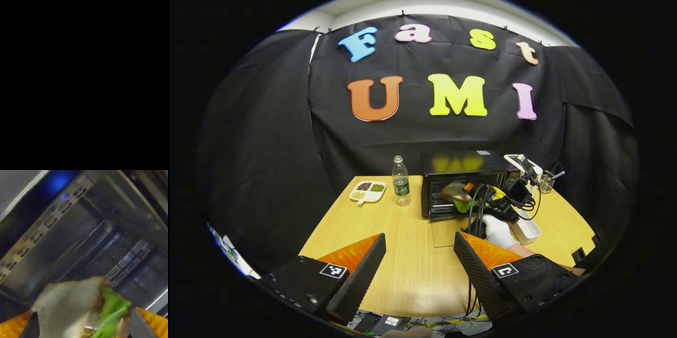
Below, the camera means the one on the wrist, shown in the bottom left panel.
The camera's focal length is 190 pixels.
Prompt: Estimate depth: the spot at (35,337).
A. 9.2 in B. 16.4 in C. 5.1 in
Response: C. 5.1 in

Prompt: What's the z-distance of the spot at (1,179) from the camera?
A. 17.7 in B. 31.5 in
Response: A. 17.7 in

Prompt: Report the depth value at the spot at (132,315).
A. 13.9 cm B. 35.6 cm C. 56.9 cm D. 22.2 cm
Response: A. 13.9 cm

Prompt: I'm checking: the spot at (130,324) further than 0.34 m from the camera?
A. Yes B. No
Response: B. No

